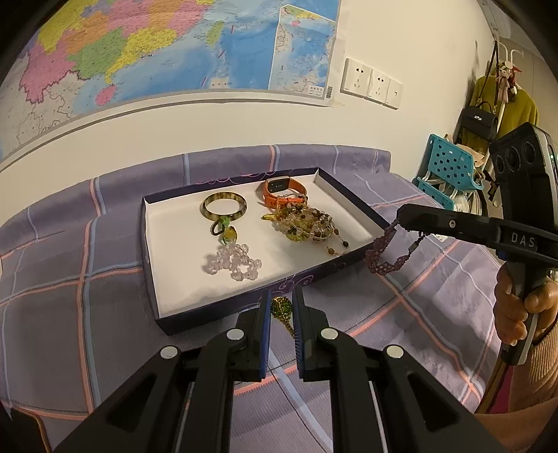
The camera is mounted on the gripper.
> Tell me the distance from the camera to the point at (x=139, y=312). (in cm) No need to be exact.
16cm from the camera.
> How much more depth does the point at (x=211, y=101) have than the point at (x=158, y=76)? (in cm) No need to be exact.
Around 8cm, I think.
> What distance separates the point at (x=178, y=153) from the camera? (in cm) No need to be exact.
It's about 32cm away.
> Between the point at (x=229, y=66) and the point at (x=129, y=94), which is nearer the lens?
The closer one is the point at (x=129, y=94).
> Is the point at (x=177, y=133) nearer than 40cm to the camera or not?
Yep
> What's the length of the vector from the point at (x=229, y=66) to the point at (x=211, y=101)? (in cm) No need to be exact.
It comes to 7cm.
